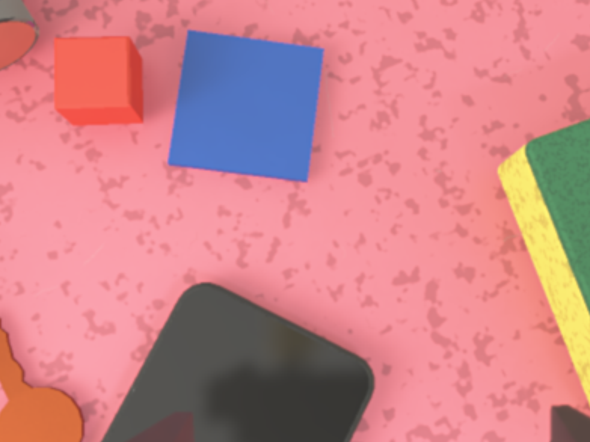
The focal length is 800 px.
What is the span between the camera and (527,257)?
26.9 centimetres

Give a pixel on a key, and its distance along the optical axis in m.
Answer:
[29,409], 0.259 m

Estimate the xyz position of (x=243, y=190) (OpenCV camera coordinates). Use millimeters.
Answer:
(-17, -10, 272)

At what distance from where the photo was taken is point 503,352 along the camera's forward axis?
264mm

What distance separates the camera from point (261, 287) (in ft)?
0.88

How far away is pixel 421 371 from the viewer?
264 mm

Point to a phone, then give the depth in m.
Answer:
(246,417), 0.254 m

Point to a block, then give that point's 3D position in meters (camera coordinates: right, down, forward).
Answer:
(98, 80), at (-0.060, -0.043, 0.253)

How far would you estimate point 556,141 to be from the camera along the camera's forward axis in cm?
23.4

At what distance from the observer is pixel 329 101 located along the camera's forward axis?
27.6 centimetres

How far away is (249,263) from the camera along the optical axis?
269mm

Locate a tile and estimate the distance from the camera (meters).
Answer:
[246,106], 0.271 meters

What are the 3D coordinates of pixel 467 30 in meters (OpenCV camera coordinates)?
(0.061, -0.068, 0.279)

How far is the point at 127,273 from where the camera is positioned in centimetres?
26.8
